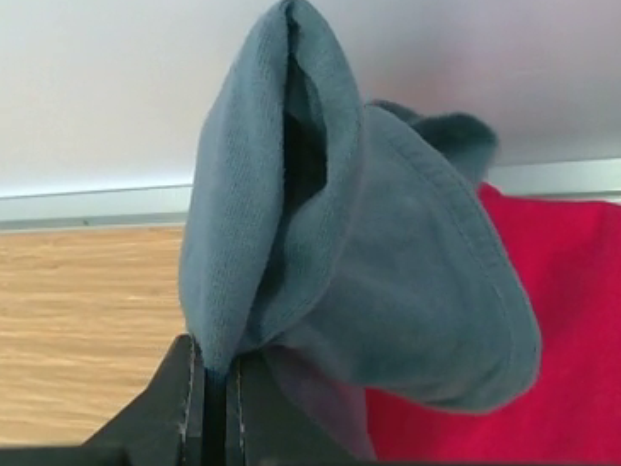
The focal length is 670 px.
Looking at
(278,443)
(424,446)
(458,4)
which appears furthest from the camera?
(424,446)

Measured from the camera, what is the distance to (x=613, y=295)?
1.082 ft

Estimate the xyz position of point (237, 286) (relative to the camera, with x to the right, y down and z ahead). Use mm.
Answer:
(-13, 9, 114)

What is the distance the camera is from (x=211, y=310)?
0.373 ft

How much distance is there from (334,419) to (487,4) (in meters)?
0.207

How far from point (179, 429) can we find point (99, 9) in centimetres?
25.6

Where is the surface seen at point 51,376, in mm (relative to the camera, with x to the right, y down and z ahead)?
(-201, 112, 495)

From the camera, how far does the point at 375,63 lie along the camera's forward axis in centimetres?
33.5

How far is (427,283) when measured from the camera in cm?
16.7

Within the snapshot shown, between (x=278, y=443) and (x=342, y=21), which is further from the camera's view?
(x=342, y=21)

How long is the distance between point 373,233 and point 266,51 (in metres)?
0.055

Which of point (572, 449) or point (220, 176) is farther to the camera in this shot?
point (572, 449)

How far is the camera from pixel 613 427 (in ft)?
1.023

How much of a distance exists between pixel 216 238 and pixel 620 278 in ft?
0.884

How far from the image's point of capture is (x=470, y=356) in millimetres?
171

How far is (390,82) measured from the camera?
35.2 centimetres

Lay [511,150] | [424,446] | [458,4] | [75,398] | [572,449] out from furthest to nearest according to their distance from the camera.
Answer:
[75,398]
[511,150]
[424,446]
[572,449]
[458,4]

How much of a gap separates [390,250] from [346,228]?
41 mm

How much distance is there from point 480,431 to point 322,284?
24.5cm

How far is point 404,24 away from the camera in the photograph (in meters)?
0.302

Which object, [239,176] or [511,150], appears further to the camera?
[511,150]

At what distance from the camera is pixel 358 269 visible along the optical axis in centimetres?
15.2

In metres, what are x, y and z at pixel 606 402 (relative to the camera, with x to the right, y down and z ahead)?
(0.134, 0.078, 0.316)
